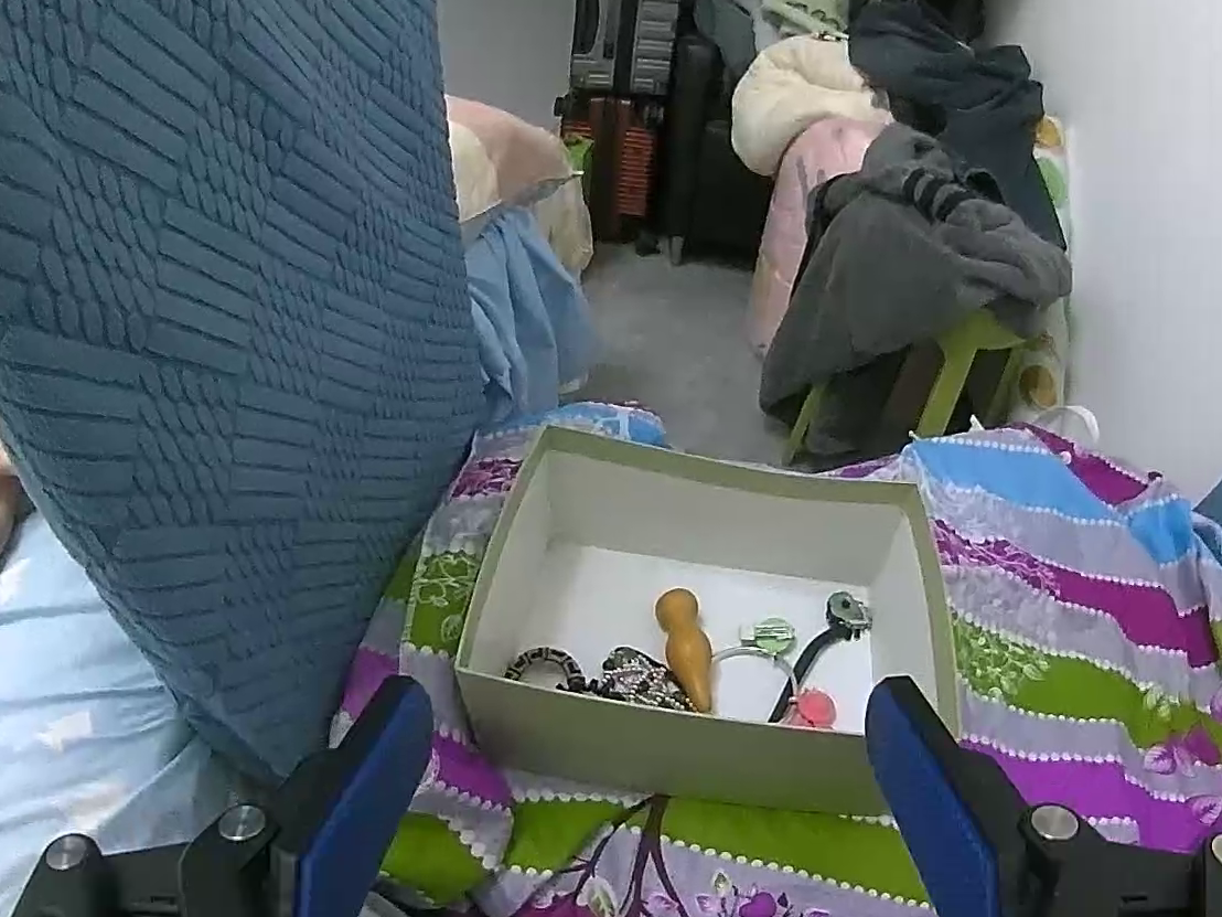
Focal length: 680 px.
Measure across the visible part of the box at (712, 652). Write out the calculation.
Real span ≈ 19.7 cm
Endpoints: (689, 794), (743, 465)
Span in the image = √((743 - 689)² + (794 - 465)²) = 333 px
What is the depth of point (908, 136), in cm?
90.6
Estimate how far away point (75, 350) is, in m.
0.149
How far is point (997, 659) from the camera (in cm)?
45.6
